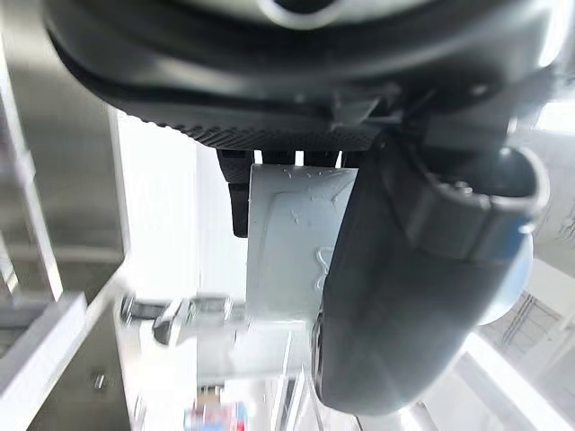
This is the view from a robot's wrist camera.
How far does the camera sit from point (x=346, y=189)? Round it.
10 centimeters.
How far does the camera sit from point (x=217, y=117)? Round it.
5 centimeters.
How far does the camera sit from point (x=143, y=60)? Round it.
4 centimeters.
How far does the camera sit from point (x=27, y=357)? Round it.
17 centimeters.
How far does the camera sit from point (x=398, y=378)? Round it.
6 centimeters.
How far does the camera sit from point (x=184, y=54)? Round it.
4 centimeters.
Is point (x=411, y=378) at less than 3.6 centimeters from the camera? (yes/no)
No.
